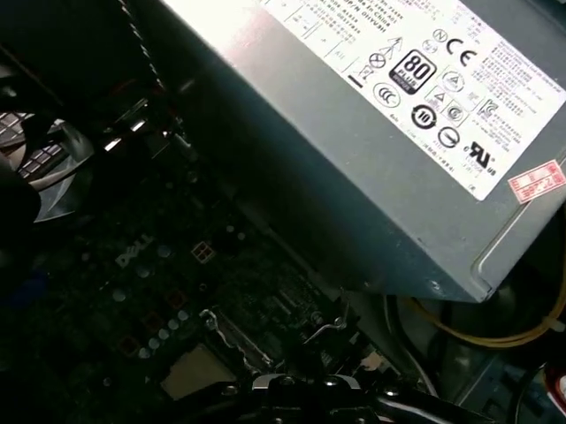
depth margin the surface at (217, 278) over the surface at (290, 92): 127 mm
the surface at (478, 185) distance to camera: 88 mm
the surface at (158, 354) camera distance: 203 mm
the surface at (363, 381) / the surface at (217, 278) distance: 105 mm
